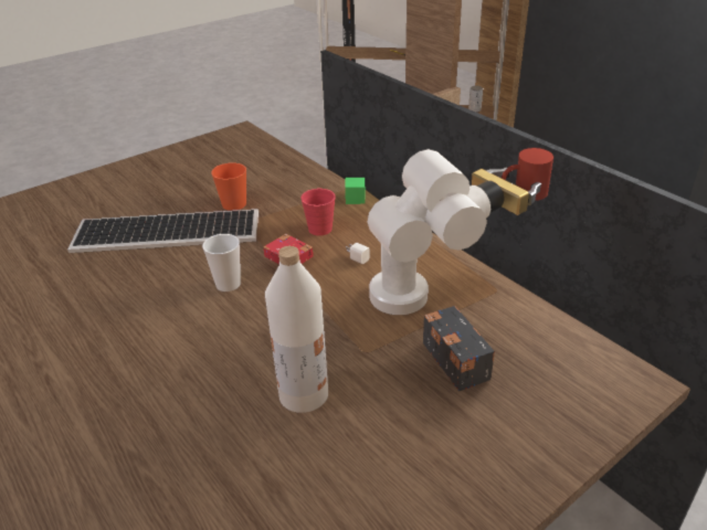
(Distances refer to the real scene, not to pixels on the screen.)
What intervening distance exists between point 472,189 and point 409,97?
77.7 cm

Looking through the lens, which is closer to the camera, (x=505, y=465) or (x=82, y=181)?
(x=505, y=465)

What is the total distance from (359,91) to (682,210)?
110.9 centimetres

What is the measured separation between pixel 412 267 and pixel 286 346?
366 mm

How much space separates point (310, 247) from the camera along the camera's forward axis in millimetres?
1501

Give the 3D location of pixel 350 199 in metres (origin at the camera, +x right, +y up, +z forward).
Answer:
(-0.007, 0.170, 1.697)

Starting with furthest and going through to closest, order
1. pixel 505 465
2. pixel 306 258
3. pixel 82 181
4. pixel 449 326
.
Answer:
pixel 82 181 > pixel 306 258 > pixel 449 326 > pixel 505 465

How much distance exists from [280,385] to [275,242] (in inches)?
18.59

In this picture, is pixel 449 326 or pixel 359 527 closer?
pixel 359 527

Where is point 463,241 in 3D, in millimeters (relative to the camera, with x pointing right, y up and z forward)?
(207, 45, 1228)

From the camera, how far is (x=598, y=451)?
1057 millimetres

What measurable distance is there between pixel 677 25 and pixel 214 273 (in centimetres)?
174.4

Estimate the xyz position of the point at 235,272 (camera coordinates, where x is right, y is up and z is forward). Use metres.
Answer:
(-0.250, -0.015, 1.405)

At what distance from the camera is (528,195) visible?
1267 mm

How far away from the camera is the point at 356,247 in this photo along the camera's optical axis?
4.857 feet

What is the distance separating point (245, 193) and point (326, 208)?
271 mm

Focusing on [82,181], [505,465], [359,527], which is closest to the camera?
[359,527]

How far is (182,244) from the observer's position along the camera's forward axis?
1.567 m

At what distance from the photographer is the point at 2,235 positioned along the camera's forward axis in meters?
1.630

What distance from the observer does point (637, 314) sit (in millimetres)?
1578

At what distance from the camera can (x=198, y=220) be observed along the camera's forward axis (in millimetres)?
1631

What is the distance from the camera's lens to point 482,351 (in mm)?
1148
